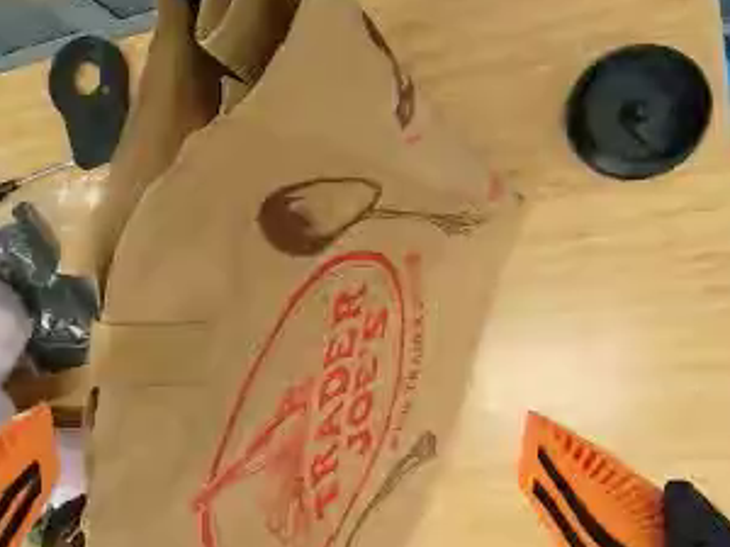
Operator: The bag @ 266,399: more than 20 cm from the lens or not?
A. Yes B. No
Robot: A.
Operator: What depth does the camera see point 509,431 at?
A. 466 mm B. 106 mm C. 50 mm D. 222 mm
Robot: A.
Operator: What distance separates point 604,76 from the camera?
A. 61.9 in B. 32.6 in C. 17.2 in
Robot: C.
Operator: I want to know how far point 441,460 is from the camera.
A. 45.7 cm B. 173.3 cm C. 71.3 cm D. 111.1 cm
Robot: A.
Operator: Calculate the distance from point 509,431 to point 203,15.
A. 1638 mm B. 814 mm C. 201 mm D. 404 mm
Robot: D.
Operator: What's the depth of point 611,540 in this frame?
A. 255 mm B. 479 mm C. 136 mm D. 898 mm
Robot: C.
